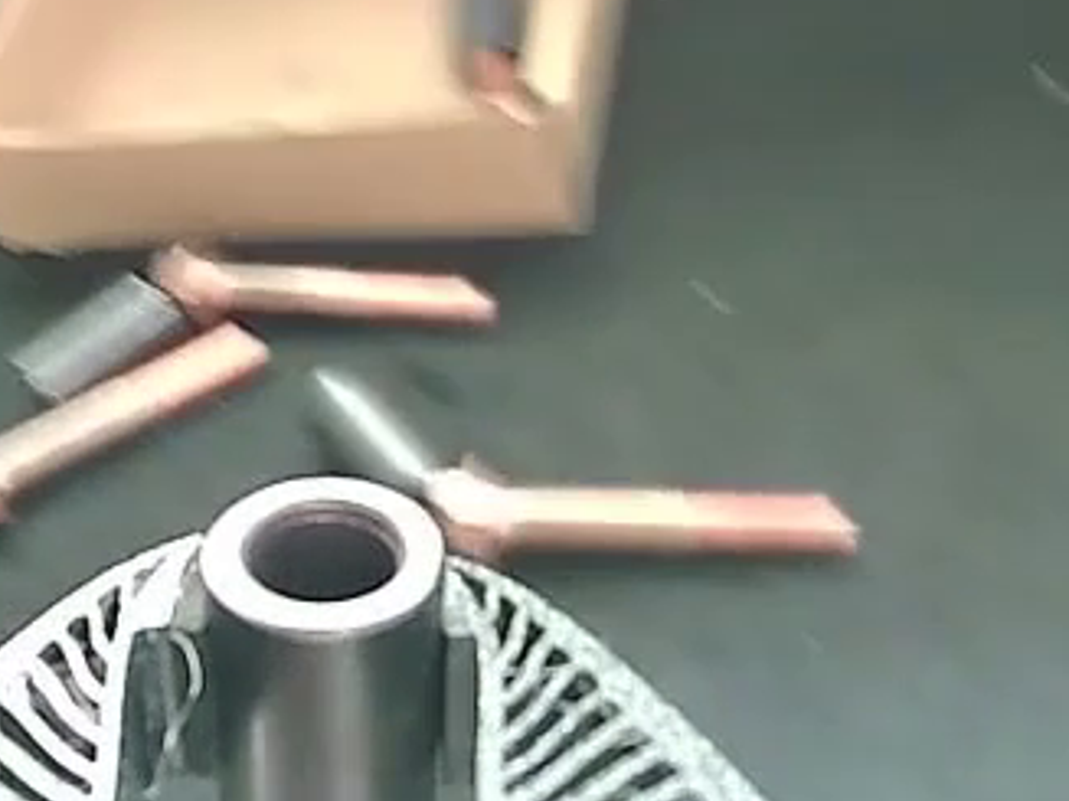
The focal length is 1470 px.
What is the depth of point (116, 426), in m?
0.326
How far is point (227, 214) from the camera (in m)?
0.351
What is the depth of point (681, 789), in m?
0.099
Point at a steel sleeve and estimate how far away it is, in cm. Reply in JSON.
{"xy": [322, 776], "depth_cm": 12.5}
